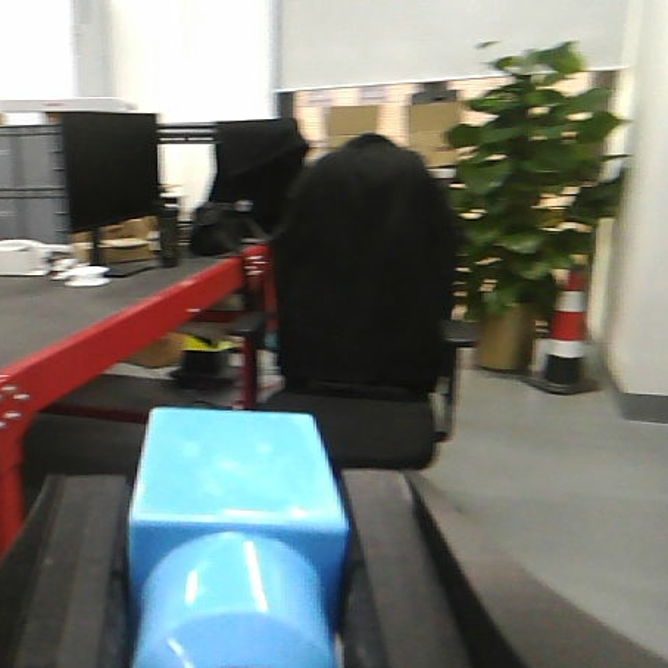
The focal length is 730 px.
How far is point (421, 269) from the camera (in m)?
1.950
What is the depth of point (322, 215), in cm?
200.3
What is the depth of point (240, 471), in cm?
10.4
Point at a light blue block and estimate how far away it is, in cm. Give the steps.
Position in the image: (234, 545)
Edge pixels: (127, 556), (347, 556)
Size in the image = 347 - 127 = 220 px
Physical size ~ 2.9 cm
Distance = focal length * physical size / size in the image = 730 * 2.9 / 220 = 9.6 cm
